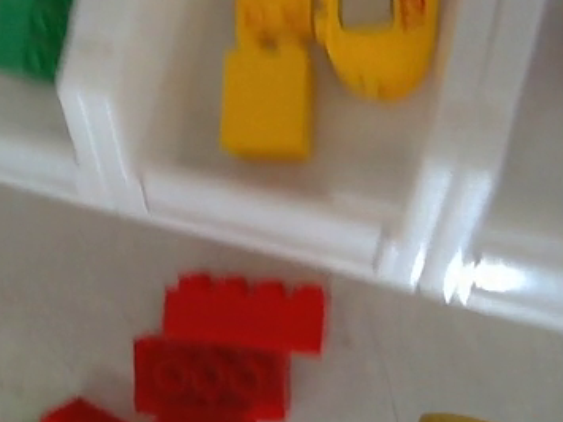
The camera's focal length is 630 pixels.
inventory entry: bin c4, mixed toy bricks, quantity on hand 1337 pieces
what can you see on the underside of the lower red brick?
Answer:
it has a row of round, ring-shaped tubes.
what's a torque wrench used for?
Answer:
it tightens bolts or nuts to a specific torque.
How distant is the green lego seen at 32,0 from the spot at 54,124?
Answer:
The distance is about 5.8 cm.
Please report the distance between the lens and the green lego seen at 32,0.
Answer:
I'd say 25.8 cm.
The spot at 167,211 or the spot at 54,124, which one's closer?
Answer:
Going with the spot at 167,211.
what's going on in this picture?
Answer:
a blurry close-up shows red toy bricks on a pale surface beside a white divided tray holding yellow and green pieces.
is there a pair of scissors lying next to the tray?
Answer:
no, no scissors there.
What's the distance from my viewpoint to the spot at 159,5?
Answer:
The depth is 22.1 cm.
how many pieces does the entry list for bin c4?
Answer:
it lists 1337 pieces.
